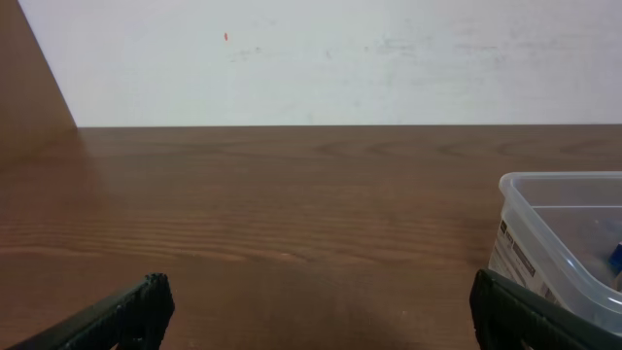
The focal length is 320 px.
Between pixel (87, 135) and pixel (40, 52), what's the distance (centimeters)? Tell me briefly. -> Somewhere around 16.8 cm.
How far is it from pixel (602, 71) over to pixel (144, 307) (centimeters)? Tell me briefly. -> I'd say 73.2 cm.
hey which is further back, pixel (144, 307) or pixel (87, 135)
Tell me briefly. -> Probably pixel (87, 135).
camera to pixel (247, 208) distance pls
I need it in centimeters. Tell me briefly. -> 40.7 cm, roughly.
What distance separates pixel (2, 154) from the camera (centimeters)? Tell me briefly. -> 53.4 cm from the camera.
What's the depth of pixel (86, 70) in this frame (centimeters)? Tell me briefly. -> Looks like 60.3 cm.
